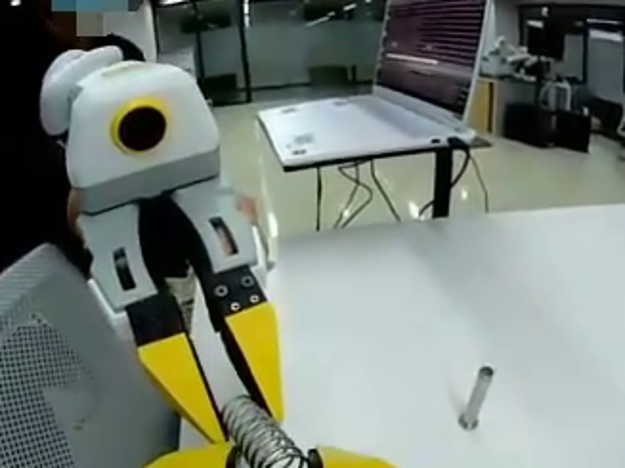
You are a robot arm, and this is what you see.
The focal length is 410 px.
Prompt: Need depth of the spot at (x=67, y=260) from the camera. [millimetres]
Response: 259 millimetres from the camera.

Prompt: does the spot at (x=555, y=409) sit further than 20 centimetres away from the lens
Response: Yes.

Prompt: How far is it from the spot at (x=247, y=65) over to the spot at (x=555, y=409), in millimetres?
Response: Estimated: 6002 millimetres.

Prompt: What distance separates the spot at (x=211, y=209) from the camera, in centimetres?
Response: About 19.9 centimetres from the camera.

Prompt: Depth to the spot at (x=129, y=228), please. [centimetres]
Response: I'd say 18.5 centimetres.

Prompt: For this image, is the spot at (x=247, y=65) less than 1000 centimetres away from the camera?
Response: Yes.

